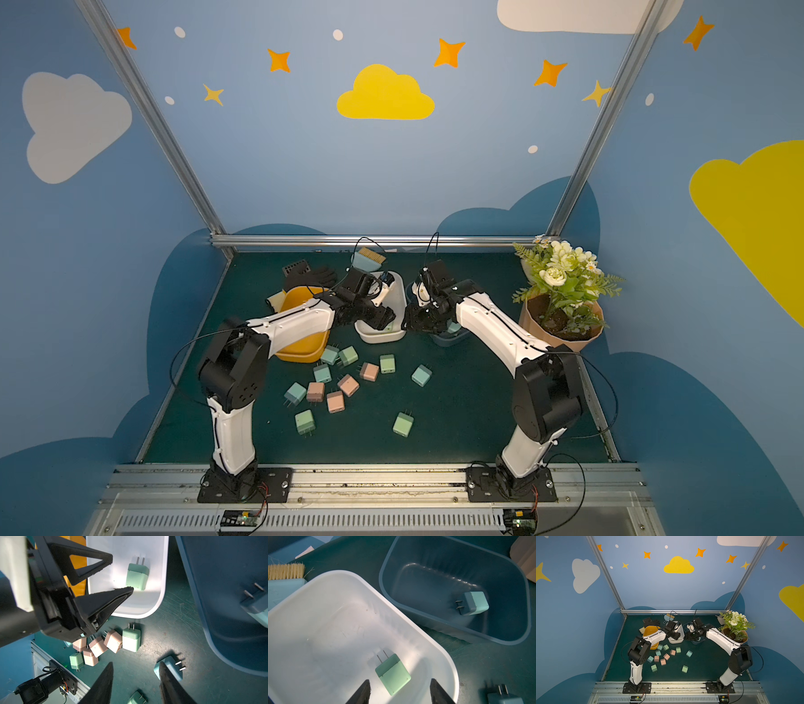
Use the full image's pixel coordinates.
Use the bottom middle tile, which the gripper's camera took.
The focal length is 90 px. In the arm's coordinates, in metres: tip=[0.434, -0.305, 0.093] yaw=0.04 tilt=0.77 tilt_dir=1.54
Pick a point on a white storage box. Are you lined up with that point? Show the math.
White storage box: at (439, 646)
Spot straight below the gripper: (398, 671)
Gap right in the picture ≈ 0.048 m
Gap up in the picture ≈ 0.031 m
Picture right, in the arm's axes = (cos(yaw), sin(yaw)) = (cos(0.04), sin(0.04)) = (0.999, 0.040)
Picture up, in the arm's axes = (-sin(yaw), cos(yaw)) = (-0.040, 0.999)
Move = gap right × picture right + gap up × picture up = 0.048 × (0.999, 0.040) + 0.031 × (-0.040, 0.999) = (0.047, 0.033) m
Target = tip + move = (0.434, -0.305) + (0.047, 0.033) = (0.481, -0.272) m
Distance to move = √(0.047² + 0.033²) = 0.057 m
Lined up (within 0.02 m)? 0.057 ≥ 0.02, so no
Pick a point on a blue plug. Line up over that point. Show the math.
Blue plug: at (475, 603)
Spot straight below the gripper: (398, 671)
Gap right in the picture ≈ 0.152 m
Gap up in the picture ≈ 0.114 m
Picture right, in the arm's axes = (cos(yaw), sin(yaw)) = (cos(0.04), sin(0.04)) = (0.999, 0.040)
Picture up, in the arm's axes = (-sin(yaw), cos(yaw)) = (-0.040, 0.999)
Move = gap right × picture right + gap up × picture up = 0.152 × (0.999, 0.040) + 0.114 × (-0.040, 0.999) = (0.147, 0.120) m
Target = tip + move = (0.434, -0.305) + (0.147, 0.120) = (0.581, -0.185) m
Distance to move = √(0.147² + 0.120²) = 0.190 m
Lined up to begin with (within 0.02 m)? 0.190 ≥ 0.02, so no
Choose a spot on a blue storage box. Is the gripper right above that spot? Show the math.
Blue storage box: at (384, 583)
Spot straight below the gripper: (398, 671)
Gap right in the picture ≈ -0.023 m
Gap up in the picture ≈ 0.119 m
Picture right, in the arm's axes = (cos(yaw), sin(yaw)) = (cos(0.04), sin(0.04)) = (0.999, 0.040)
Picture up, in the arm's axes = (-sin(yaw), cos(yaw)) = (-0.040, 0.999)
Move = gap right × picture right + gap up × picture up = -0.023 × (0.999, 0.040) + 0.119 × (-0.040, 0.999) = (-0.028, 0.118) m
Target = tip + move = (0.434, -0.305) + (-0.028, 0.118) = (0.406, -0.187) m
Distance to move = √((-0.028)² + 0.118²) = 0.121 m
Lined up (within 0.02 m)? 0.121 ≥ 0.02, so no
